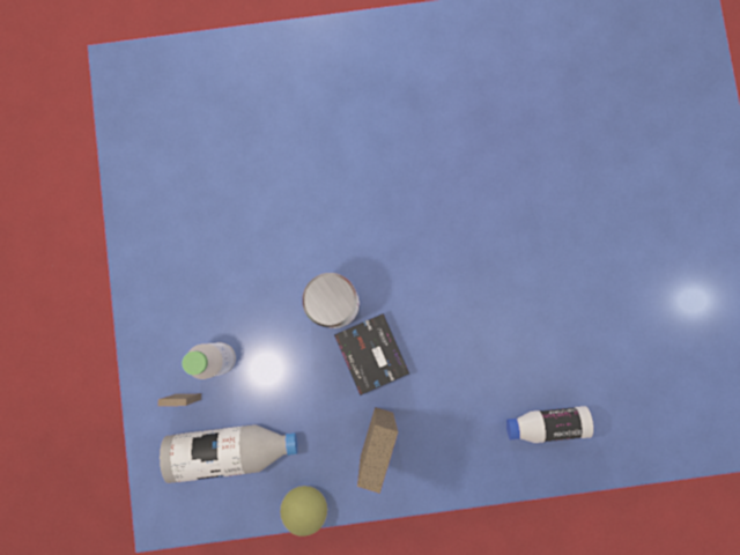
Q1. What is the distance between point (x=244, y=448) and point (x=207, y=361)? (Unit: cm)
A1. 14 centimetres

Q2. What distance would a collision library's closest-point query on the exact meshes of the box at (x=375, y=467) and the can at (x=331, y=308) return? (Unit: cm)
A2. 13 centimetres

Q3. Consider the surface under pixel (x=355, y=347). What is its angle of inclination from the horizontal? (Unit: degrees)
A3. 0°

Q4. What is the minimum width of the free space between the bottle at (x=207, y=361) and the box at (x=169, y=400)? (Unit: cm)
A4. 3 centimetres

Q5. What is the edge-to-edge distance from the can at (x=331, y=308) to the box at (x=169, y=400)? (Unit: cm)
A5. 20 centimetres

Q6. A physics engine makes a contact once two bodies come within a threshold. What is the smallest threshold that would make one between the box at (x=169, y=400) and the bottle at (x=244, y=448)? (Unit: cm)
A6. 4 centimetres

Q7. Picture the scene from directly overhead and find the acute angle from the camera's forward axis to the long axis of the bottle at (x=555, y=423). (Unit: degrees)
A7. 88°

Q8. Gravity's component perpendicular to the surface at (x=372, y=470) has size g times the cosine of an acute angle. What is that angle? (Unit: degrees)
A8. 0°

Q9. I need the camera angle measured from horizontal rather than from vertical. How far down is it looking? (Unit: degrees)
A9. 85°

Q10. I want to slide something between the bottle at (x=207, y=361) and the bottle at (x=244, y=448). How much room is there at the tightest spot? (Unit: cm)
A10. 8 centimetres

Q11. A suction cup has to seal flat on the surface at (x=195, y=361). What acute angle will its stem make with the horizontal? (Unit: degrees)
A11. 89°

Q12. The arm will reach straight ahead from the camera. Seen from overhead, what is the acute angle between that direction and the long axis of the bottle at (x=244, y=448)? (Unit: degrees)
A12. 86°

